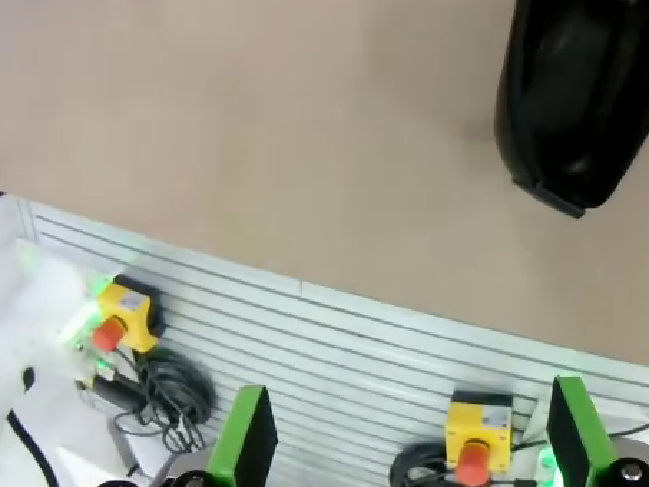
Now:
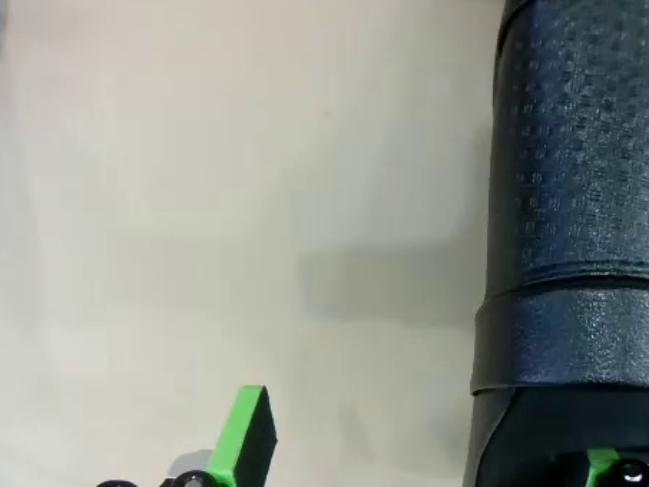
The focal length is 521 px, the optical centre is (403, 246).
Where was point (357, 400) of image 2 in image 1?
[422, 54]
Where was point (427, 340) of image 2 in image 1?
[485, 4]
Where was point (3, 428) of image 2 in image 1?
[82, 125]
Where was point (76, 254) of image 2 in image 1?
out of view
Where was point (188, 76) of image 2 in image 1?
out of view
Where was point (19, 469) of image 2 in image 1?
[83, 171]
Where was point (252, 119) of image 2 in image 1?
out of view
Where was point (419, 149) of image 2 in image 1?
out of view
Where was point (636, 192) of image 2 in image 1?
out of view
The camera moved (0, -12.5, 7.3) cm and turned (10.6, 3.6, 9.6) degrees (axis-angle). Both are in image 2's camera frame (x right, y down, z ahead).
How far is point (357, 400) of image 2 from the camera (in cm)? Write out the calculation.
In image 1: (422, 54)
Lens distortion: too large to triangulate
Depth: about 22.8 cm
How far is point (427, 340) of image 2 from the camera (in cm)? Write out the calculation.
In image 1: (485, 4)
Lens distortion: too large to triangulate
Depth: about 21.1 cm
